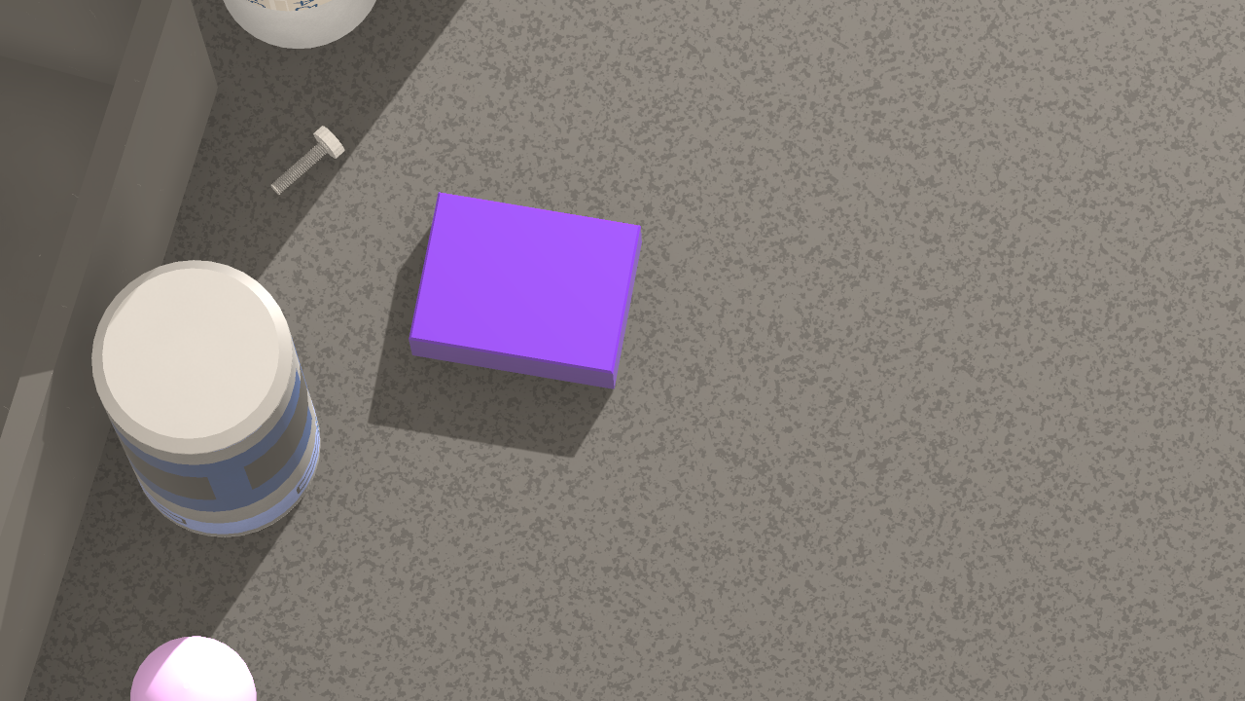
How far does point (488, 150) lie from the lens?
176.3 centimetres

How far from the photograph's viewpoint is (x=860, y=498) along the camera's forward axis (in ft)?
5.658

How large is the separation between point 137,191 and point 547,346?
15.4 cm

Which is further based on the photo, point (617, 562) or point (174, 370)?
point (617, 562)

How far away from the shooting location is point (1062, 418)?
1.731 m

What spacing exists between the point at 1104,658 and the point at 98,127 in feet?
1.325

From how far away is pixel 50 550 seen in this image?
1689 millimetres

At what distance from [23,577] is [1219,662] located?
0.411 metres

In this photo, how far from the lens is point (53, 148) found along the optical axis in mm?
1763

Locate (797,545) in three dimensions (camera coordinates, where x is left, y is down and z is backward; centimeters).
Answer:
(-6.1, 6.8, -172.0)

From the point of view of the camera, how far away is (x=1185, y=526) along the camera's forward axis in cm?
171.9

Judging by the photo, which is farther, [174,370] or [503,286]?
[503,286]

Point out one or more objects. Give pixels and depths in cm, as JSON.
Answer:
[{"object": "box", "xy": [525, 290], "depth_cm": 172.6}]

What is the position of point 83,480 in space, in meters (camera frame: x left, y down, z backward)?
(0.187, 0.045, -1.714)

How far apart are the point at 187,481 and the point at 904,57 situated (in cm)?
31.2

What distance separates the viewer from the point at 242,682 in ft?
5.505

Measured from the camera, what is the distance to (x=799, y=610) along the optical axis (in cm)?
171.4
